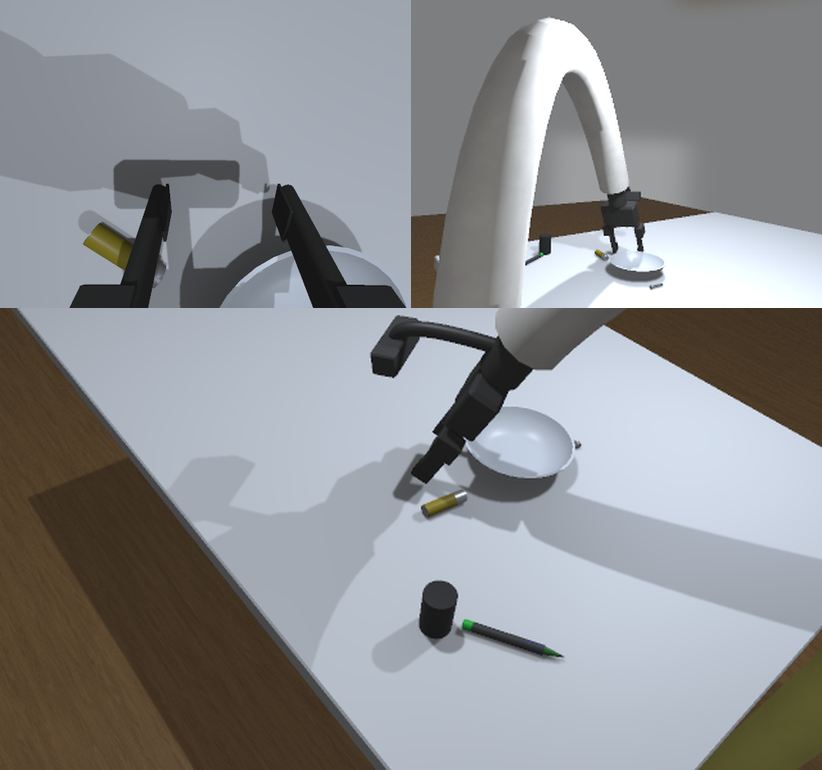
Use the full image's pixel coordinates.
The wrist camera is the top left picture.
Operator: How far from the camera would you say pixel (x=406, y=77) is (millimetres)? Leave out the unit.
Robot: 145
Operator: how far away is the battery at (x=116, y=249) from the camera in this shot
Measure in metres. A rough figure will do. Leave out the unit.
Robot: 0.13
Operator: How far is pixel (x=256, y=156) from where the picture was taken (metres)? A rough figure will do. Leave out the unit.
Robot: 0.14
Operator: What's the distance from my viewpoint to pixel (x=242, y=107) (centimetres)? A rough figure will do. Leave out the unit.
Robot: 14
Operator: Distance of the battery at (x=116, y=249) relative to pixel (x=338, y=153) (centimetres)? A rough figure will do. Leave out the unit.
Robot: 15
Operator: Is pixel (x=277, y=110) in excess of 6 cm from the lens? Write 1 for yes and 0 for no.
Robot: 1
